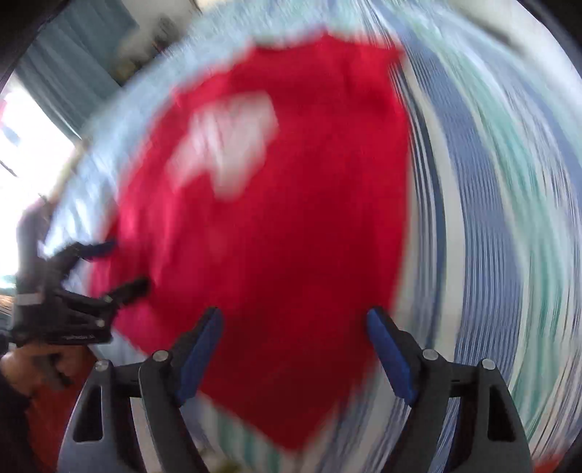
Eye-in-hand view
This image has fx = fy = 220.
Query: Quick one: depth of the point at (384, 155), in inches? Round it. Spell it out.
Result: Five inches
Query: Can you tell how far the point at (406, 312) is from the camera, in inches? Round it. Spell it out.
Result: Four inches
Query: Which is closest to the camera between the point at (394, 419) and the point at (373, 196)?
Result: The point at (394, 419)
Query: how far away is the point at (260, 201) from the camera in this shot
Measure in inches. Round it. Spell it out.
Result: Six inches
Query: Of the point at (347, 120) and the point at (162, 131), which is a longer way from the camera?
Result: The point at (162, 131)
